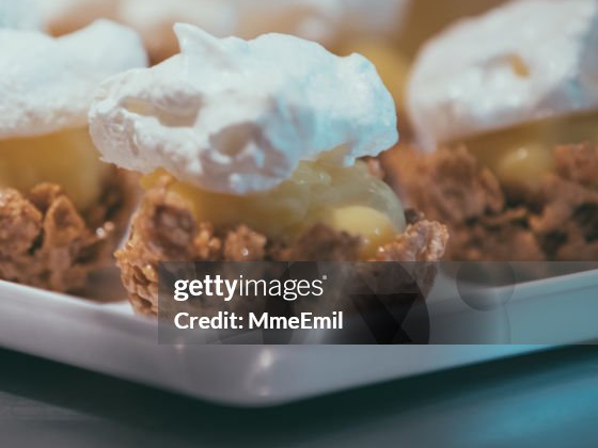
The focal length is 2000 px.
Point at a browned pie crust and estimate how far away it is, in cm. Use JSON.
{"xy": [244, 244], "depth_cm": 28.3}
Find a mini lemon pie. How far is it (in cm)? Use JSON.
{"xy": [253, 159], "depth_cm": 27.4}
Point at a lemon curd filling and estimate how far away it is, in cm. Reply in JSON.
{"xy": [305, 206], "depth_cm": 28.7}
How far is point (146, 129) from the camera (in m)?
0.284
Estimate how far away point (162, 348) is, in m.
0.287
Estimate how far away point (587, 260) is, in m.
0.320
